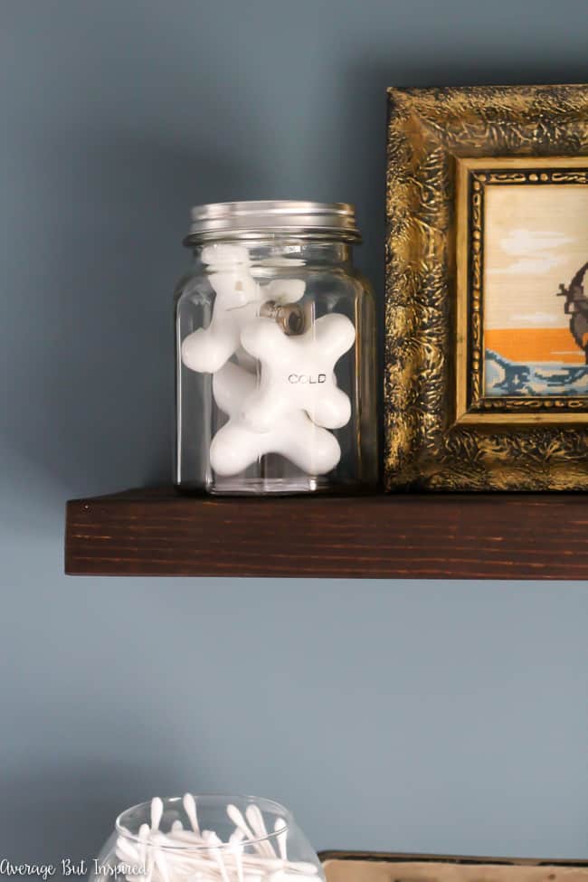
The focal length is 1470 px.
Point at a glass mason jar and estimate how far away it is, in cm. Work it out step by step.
Position in the image: (275, 351)
Opposite edges: (272, 202), (278, 492)
Apparent span = sqrt((278 - 272)^2 + (492 - 202)^2) = 290 px
Real span ≈ 15.0 cm
Depth = focal length * real span / apparent span = 1470 * 15.0 / 290 = 76.0 cm
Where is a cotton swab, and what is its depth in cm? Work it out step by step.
Position in the image: (242, 826)
Opposite edges: (228, 805), (261, 854)
Apparent span = sqrt((261 - 228)^2 + (854 - 805)^2) = 59 px
Real span ≈ 3.3 cm
Depth = focal length * real span / apparent span = 1470 * 3.3 / 59 = 82.2 cm
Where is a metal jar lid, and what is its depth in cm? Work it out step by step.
Position in the image: (272, 221)
Opposite edges: (193, 221), (354, 219)
Apparent span = sqrt((354 - 193)^2 + (221 - 219)^2) = 161 px
Real span ≈ 8.4 cm
Depth = focal length * real span / apparent span = 1470 * 8.4 / 161 = 76.7 cm
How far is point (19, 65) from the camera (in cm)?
87.5
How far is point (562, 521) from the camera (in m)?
0.712
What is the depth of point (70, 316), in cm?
87.7
